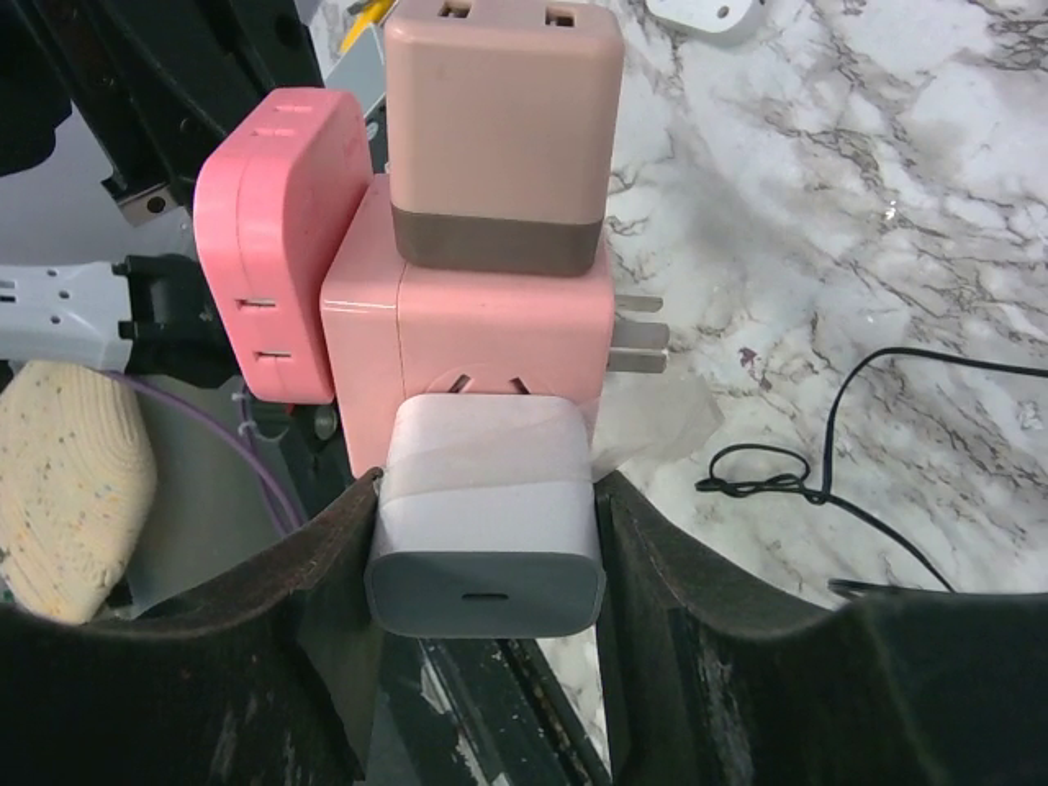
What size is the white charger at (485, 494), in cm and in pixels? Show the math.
Real span ≈ 4.8 cm
Edge pixels: (483, 635), (487, 394)
Span in the image = √((487 − 483)² + (635 − 394)²) = 241 px
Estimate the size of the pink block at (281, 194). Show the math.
Real span ≈ 6.6 cm
Edge pixels: (248, 383), (300, 88)
Span in the image = √((300 − 248)² + (383 − 88)²) = 300 px
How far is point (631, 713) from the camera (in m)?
0.10
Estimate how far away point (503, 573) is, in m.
0.11
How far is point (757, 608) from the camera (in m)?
0.07
